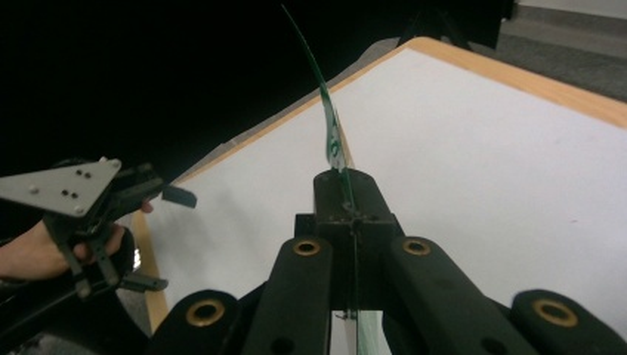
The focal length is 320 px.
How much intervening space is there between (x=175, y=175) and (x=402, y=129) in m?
0.950

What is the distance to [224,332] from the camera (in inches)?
2.02

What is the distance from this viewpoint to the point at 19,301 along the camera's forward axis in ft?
1.047

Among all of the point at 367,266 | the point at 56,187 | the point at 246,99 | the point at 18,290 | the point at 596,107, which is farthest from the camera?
the point at 246,99

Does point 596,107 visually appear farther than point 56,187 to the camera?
Yes

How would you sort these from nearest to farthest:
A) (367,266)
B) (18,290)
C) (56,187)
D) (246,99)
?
(367,266) < (56,187) < (18,290) < (246,99)

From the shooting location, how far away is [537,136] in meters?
0.357

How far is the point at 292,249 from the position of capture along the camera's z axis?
2.82 inches

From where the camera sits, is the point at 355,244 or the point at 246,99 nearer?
the point at 355,244

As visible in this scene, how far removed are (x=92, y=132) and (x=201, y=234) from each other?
29.10 inches

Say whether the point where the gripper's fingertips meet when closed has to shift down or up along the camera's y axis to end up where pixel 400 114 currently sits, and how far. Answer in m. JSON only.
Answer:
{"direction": "up", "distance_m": 0.093}

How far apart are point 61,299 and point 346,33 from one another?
4.069 ft

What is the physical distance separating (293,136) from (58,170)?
28.3 cm

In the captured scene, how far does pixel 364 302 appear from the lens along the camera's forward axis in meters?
0.080

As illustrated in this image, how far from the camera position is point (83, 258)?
0.982 feet

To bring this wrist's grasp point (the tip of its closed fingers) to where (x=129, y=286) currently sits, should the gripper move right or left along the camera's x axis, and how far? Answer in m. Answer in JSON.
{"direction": "left", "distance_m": 0.184}

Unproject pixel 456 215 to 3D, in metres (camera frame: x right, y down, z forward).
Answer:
(0.145, 0.039, 0.325)

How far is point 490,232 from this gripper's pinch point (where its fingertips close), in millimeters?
254

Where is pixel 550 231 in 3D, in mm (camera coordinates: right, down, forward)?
(216, 49, 289)

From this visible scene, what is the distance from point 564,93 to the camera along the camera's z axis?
0.408 metres

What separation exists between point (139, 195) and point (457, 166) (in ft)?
1.158

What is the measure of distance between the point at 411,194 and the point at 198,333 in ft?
1.085

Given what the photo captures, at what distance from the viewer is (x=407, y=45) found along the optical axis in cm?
56.7

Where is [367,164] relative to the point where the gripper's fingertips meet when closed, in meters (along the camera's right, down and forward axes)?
(0.059, -0.022, 0.290)

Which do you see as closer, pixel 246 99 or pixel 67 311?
pixel 67 311

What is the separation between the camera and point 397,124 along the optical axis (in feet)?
1.420

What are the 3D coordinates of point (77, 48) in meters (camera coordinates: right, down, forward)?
(-0.585, -0.321, 0.793)
